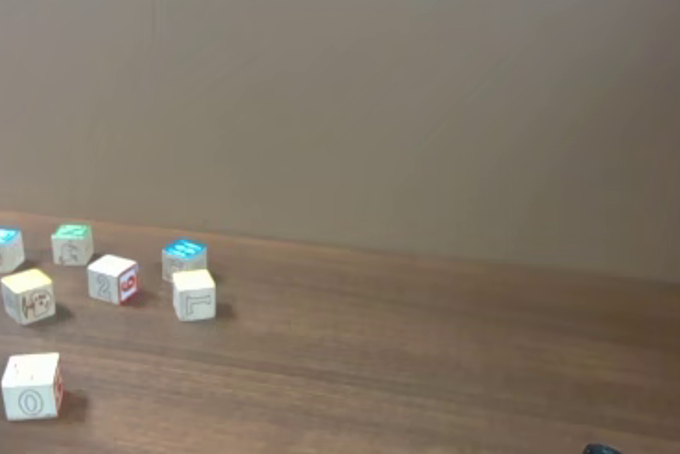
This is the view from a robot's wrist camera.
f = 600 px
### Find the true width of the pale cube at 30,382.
Something like 3.4 centimetres.

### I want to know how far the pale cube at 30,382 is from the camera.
Around 35.9 centimetres.

